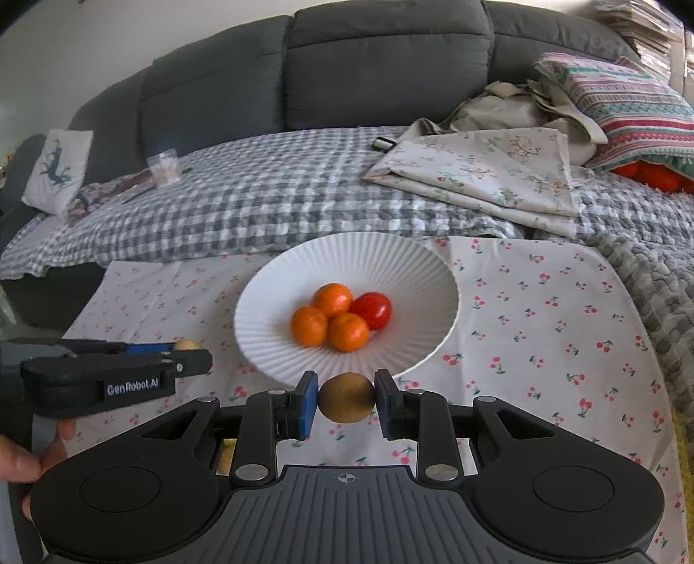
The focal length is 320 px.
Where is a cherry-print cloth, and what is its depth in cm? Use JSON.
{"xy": [548, 336], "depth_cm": 26.6}
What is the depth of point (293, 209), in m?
0.440
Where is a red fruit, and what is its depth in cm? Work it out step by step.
Location: (372, 306)
Edges: (359, 296), (388, 321)
Size in pixels = sqrt((388 - 359)^2 + (321 - 296)^2) = 38 px
Actual size ≈ 3.6 cm
Depth = focal length * actual size / size in pixels = 320 * 3.6 / 38 = 30.3 cm
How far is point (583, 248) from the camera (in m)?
0.321
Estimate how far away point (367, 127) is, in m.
0.756
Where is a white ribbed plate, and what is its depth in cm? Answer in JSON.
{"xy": [367, 261], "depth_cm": 36.3}
